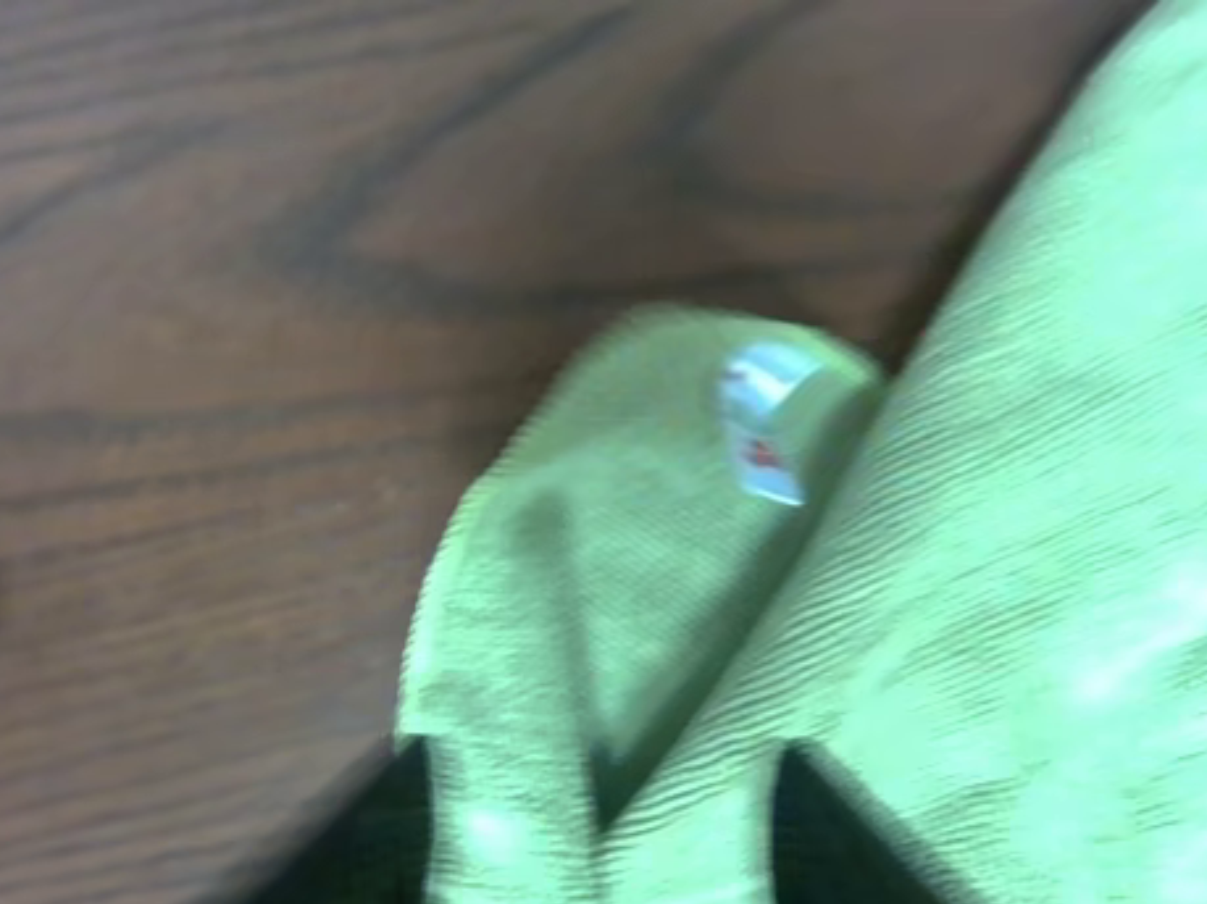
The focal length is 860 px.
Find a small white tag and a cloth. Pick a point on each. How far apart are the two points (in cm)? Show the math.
Small white tag: at (766, 369), depth: about 19.8 cm
Cloth: at (1066, 616), depth: about 18.5 cm
Offset across the image: about 8.4 cm
Depth offset = 19.8 - 18.5 = 1.3 cm
Distance = sqrt(offset across the image^2 + depth offset^2) = sqrt(8.4^2 + 1.3^2) = 8.5 cm
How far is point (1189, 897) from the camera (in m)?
0.183
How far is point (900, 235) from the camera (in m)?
0.205
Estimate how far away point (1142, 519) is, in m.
0.188
